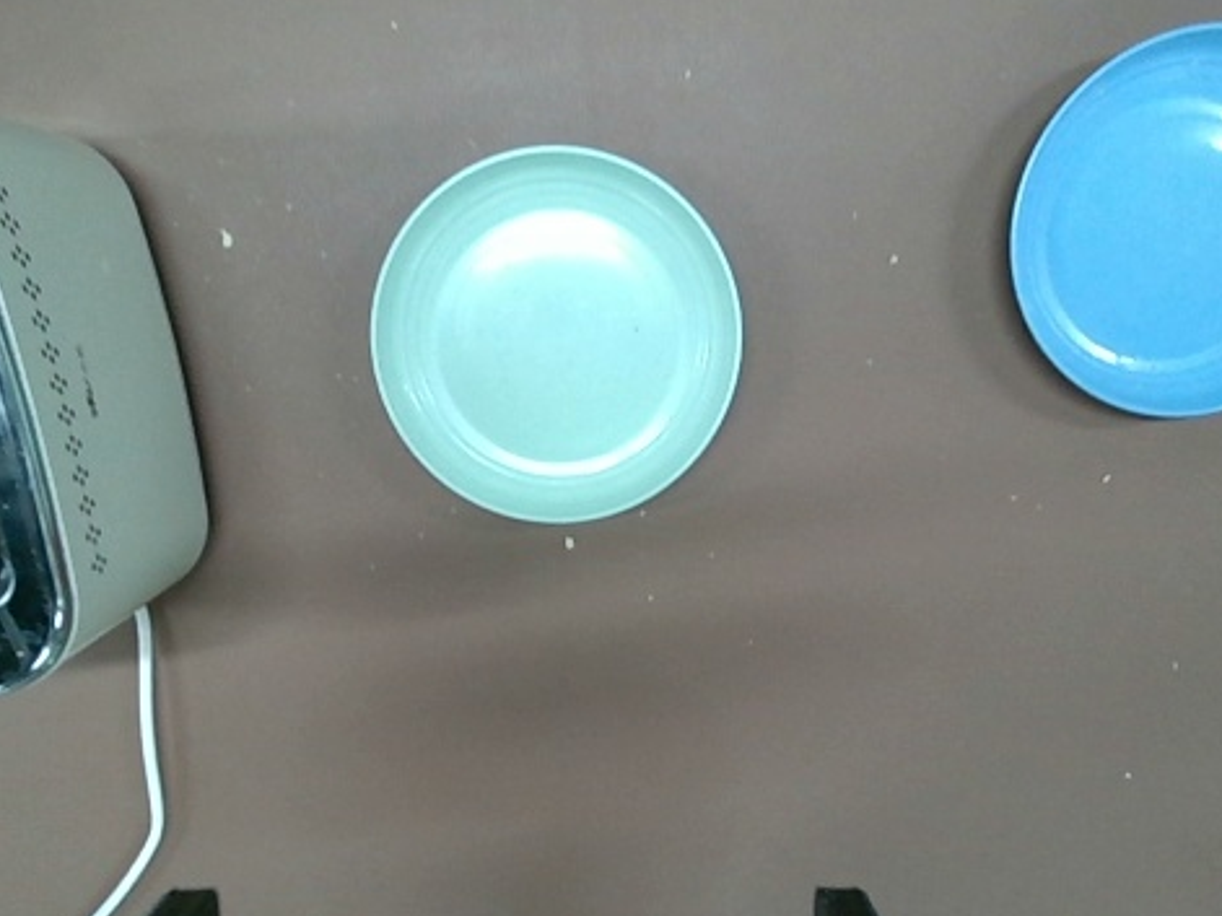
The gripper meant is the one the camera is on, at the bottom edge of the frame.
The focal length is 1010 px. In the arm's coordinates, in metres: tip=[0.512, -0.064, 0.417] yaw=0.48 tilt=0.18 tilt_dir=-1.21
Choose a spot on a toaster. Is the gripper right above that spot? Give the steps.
Toaster: at (1, 232)
Spot straight below the gripper: (580, 445)
Error right in the picture: about -0.226 m
Error up in the picture: about 0.119 m
Picture right, in the arm's axes = (cos(yaw), sin(yaw)) = (cos(0.48), sin(0.48)) = (0.887, 0.462)
Picture up, in the arm's axes = (-sin(yaw), cos(yaw)) = (-0.462, 0.887)
Move = error right * picture right + error up * picture up = -0.226 * (0.887, 0.462) + 0.119 * (-0.462, 0.887) = (-0.255, 0.001) m
Goal = tip + move = (0.512, -0.064) + (-0.255, 0.001) = (0.257, -0.063) m
Length of the move = sqrt((-0.255)^2 + 0.001^2) = 0.255 m
Lined up (within 0.02 m)? 0.255 >= 0.02, so no
